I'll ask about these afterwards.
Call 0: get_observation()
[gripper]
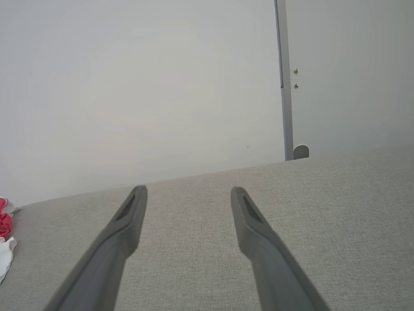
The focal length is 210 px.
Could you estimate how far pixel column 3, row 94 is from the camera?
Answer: 566 mm
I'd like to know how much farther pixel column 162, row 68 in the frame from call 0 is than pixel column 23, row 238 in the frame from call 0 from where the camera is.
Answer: 145 mm
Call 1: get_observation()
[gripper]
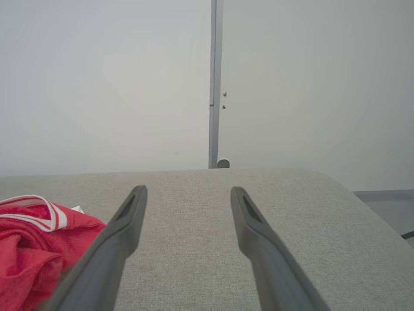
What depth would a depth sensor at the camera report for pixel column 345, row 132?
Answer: 767 mm
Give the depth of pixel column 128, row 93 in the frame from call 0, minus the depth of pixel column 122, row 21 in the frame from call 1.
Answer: 79 mm
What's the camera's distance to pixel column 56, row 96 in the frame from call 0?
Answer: 568 mm
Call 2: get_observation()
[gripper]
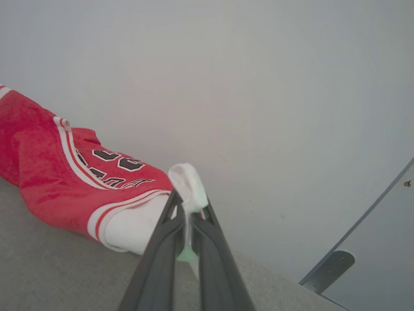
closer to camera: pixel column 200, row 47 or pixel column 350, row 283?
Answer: Pixel column 200, row 47
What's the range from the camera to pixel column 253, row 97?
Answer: 338 mm
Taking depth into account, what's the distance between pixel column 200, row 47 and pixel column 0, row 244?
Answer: 356 mm
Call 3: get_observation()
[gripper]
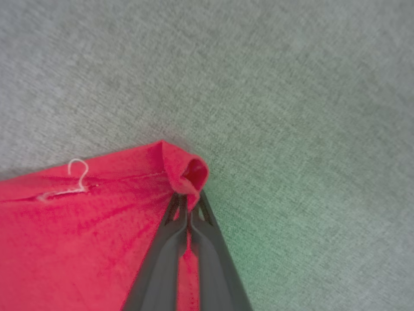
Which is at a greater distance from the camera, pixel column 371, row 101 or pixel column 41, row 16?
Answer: Pixel column 371, row 101
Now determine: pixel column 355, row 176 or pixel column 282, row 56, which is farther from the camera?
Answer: Pixel column 355, row 176
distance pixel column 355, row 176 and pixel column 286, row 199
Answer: 38 mm
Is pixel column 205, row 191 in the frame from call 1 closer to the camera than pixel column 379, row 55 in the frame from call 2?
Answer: No
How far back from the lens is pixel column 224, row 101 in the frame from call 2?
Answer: 358 mm
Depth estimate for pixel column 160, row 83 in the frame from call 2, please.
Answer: 387 mm
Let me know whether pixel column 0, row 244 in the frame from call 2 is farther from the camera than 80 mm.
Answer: Yes
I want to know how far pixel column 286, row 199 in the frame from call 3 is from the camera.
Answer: 111 mm
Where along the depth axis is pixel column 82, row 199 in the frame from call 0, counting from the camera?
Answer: 477 mm
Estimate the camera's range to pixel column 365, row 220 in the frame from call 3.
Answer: 123 mm
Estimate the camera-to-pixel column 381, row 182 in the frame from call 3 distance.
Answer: 119 mm
